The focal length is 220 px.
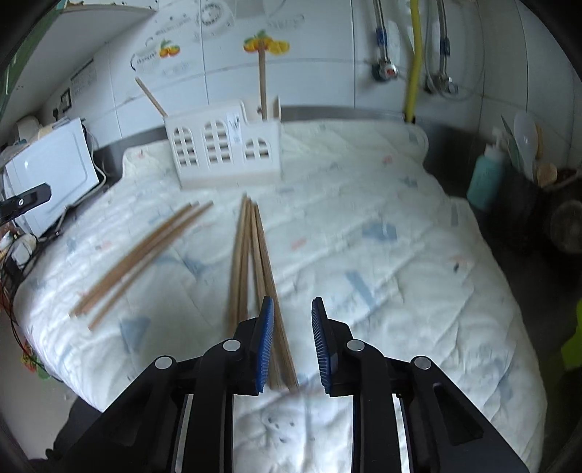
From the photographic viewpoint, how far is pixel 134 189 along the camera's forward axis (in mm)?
419

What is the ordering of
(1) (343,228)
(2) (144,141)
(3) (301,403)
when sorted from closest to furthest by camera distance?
(3) (301,403)
(1) (343,228)
(2) (144,141)

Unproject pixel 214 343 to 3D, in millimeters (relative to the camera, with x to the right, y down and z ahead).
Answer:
(-60, 82, 153)

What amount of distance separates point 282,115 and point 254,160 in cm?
17.1

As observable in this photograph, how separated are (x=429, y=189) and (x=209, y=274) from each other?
0.369 m

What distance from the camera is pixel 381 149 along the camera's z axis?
1.403ft

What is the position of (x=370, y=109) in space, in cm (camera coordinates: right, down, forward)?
(17.0, -27.7, 40.8)

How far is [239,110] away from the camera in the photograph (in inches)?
11.25

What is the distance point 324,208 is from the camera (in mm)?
295

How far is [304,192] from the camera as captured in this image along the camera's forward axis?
33.4 cm

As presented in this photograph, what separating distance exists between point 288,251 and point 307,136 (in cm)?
30.8

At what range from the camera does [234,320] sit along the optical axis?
0.166 meters

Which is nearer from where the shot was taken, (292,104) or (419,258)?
(419,258)

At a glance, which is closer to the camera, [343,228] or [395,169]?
[343,228]

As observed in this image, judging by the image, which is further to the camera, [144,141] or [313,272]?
[144,141]

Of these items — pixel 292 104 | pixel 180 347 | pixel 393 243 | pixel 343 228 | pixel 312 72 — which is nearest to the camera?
pixel 180 347

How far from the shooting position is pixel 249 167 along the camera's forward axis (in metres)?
0.346

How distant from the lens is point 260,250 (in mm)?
227

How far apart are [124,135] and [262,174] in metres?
0.529

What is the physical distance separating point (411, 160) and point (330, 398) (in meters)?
0.481

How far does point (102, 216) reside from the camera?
0.336 m

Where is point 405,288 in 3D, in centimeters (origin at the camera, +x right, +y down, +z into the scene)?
(10.5, 4.6, 18.2)

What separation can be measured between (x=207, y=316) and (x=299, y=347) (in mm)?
81
